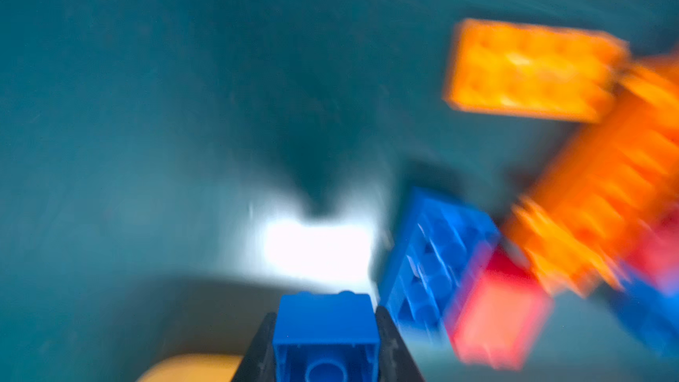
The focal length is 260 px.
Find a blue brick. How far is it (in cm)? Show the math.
Pixel: (325, 341)
Opposite edges: (273, 336), (379, 336)
Span in pixels = 379 - 273 = 106 px
Actual span ≈ 3.0 cm
Distance = focal length × actual span / span in pixels = 260 × 3.0 / 106 = 7.4 cm
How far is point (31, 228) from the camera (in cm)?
14.1
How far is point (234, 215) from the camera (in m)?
0.141
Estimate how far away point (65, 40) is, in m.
0.117
